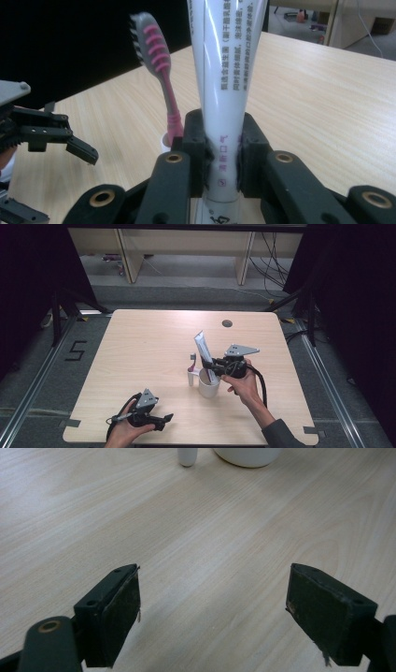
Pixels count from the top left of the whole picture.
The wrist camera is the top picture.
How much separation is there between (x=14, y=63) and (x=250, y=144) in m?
0.61

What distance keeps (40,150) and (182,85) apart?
0.24 m

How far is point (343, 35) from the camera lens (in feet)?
5.15

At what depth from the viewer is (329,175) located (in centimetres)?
20.8

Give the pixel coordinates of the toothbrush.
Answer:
[160,79]

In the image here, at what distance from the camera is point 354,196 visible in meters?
0.06

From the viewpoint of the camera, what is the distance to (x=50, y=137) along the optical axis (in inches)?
9.38

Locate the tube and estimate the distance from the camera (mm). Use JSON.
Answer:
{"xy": [224, 84], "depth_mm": 75}

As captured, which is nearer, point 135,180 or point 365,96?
point 135,180

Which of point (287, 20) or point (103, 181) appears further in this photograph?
point (287, 20)

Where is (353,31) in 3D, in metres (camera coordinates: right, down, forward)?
(1.242, -0.643, 1.605)

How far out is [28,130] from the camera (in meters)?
0.23

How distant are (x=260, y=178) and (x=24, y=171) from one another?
14.28 inches

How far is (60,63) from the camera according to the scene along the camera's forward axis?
0.52m

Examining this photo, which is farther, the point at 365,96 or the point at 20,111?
the point at 365,96

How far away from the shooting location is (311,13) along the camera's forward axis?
91.84 inches

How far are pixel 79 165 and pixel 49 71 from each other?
1.161ft

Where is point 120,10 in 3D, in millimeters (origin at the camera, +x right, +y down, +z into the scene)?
(-210, -273, 545)

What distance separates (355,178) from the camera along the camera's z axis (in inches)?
7.93
